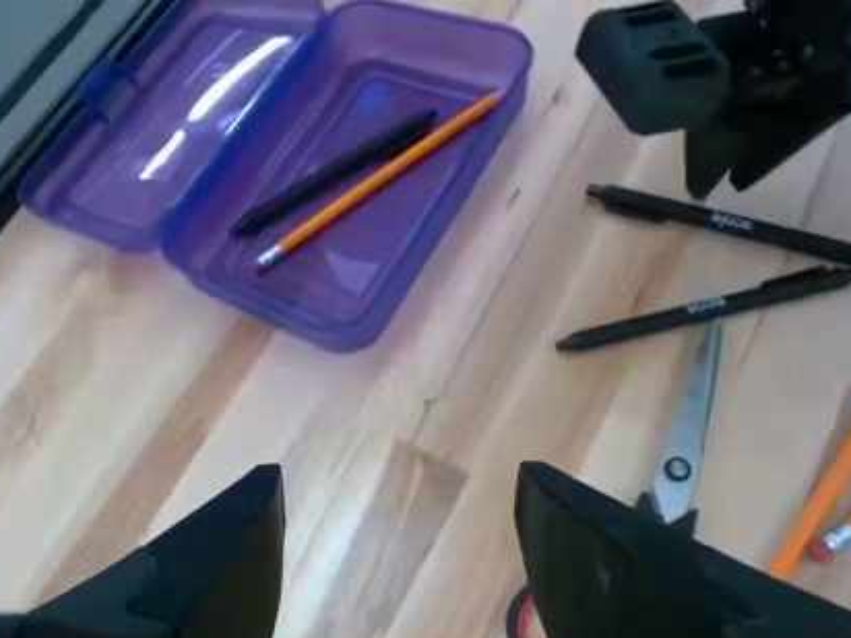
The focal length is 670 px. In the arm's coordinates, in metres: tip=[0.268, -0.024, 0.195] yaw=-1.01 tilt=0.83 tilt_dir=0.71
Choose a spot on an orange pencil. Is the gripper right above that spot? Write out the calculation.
Orange pencil: pixel (486, 104)
Where the gripper would land: (447, 631)
Error right in the image ≈ 0.046 m
Error up in the image ≈ 0.293 m
Image right, in the arm's axes = (cos(yaw), sin(yaw)) = (cos(-1.01), sin(-1.01)) = (0.532, -0.847)
Image up, in the arm's axes = (-sin(yaw), cos(yaw)) = (0.847, 0.532)
Move = error right * image right + error up * image up = 0.046 * (0.532, -0.847) + 0.293 * (0.847, 0.532) = (0.273, 0.117) m
Goal = tip + move = (0.268, -0.024) + (0.273, 0.117) = (0.541, 0.093) m
Distance to move = sqrt(0.273^2 + 0.117^2) = 0.297 m
Lined up (within 0.02 m)? 0.297 >= 0.02, so no
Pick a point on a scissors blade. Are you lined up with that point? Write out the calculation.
Scissors blade: pixel (686, 430)
Where the gripper would land: (447, 631)
Error right in the image ≈ 0.115 m
Error up in the image ≈ 0.082 m
Image right, in the arm's axes = (cos(yaw), sin(yaw)) = (cos(-1.01), sin(-1.01)) = (0.532, -0.847)
Image up, in the arm's axes = (-sin(yaw), cos(yaw)) = (0.847, 0.532)
Move = error right * image right + error up * image up = 0.115 * (0.532, -0.847) + 0.082 * (0.847, 0.532) = (0.131, -0.054) m
Goal = tip + move = (0.268, -0.024) + (0.131, -0.054) = (0.399, -0.078) m
Distance to move = sqrt(0.131^2 + (-0.054)^2) = 0.142 m
Lined up (within 0.02 m)? 0.142 >= 0.02, so no
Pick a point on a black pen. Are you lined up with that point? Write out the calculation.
Black pen: pixel (626, 203)
Where the gripper would land: (447, 631)
Error right in the image ≈ 0.111 m
Error up in the image ≈ 0.210 m
Image right, in the arm's axes = (cos(yaw), sin(yaw)) = (cos(-1.01), sin(-1.01)) = (0.532, -0.847)
Image up, in the arm's axes = (-sin(yaw), cos(yaw)) = (0.847, 0.532)
Move = error right * image right + error up * image up = 0.111 * (0.532, -0.847) + 0.210 * (0.847, 0.532) = (0.237, 0.018) m
Goal = tip + move = (0.268, -0.024) + (0.237, 0.018) = (0.505, -0.006) m
Distance to move = sqrt(0.237^2 + 0.018^2) = 0.238 m
Lined up (within 0.02 m)? 0.238 >= 0.02, so no
